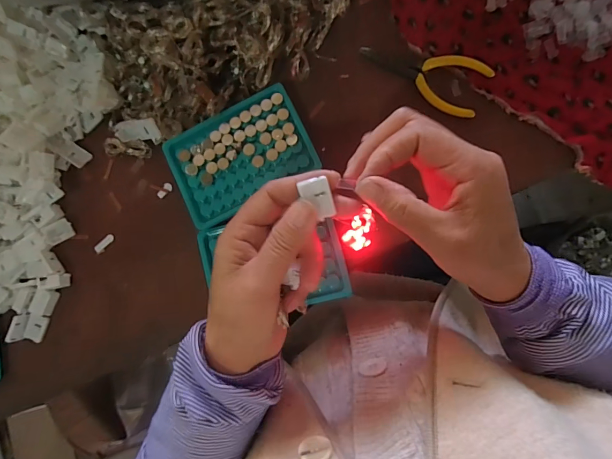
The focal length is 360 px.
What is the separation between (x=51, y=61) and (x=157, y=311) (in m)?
0.281

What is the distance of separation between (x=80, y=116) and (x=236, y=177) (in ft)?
0.631

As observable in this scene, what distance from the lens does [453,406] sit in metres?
0.231

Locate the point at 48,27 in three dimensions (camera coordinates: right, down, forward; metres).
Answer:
(-0.261, -0.205, 0.365)

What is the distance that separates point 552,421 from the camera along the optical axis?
0.684 ft

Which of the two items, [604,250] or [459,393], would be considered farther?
[604,250]

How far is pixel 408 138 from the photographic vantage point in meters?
0.213

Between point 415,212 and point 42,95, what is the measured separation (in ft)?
1.275

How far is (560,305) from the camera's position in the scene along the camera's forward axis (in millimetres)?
235

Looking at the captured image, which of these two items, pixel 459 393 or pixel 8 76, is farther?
pixel 8 76

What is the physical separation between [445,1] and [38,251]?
0.470 metres

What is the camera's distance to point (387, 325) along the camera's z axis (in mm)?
358

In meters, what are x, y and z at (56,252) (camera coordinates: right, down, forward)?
(-0.264, 0.025, 0.381)

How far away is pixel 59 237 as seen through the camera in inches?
14.77

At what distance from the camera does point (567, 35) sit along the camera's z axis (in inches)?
12.90

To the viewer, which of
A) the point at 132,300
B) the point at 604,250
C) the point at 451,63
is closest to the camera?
the point at 451,63

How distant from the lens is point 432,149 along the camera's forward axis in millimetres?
210

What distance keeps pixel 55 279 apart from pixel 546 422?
1.414 ft

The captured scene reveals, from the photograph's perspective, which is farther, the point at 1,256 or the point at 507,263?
the point at 1,256

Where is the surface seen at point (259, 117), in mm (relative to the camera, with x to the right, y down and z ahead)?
(-45, -106, 343)

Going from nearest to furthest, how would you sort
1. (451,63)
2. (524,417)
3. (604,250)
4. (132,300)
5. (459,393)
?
1. (524,417)
2. (459,393)
3. (451,63)
4. (132,300)
5. (604,250)

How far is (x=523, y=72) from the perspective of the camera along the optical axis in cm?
32.9

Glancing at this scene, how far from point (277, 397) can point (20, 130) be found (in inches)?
13.89
